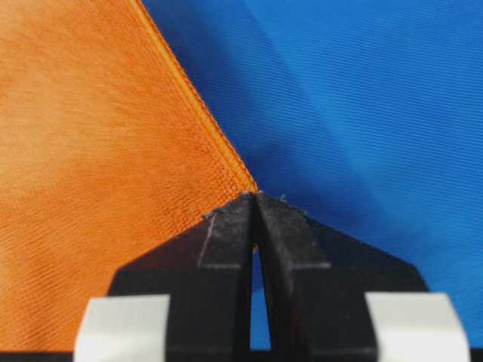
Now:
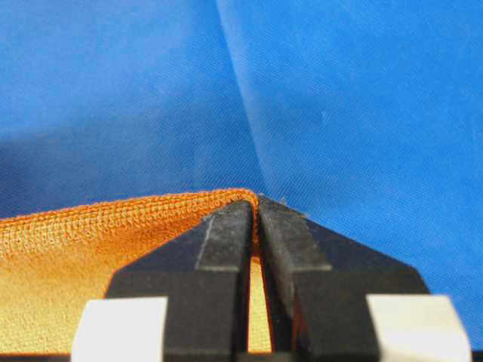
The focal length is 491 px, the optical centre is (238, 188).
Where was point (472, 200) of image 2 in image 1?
out of view
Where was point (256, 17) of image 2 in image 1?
out of view
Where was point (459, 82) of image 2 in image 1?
out of view
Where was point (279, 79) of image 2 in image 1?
out of view
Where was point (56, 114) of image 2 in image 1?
out of view
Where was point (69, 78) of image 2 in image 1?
out of view
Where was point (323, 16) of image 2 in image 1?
out of view
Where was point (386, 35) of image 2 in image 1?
out of view
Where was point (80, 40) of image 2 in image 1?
out of view
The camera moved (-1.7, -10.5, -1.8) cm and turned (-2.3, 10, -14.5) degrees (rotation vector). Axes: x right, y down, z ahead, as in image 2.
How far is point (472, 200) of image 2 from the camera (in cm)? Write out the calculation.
Same point in image 1: out of view, so can't triangulate
Estimated depth: about 25.8 cm
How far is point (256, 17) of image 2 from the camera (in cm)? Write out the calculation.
Same point in image 1: out of view, so can't triangulate
Estimated depth: about 26.3 cm
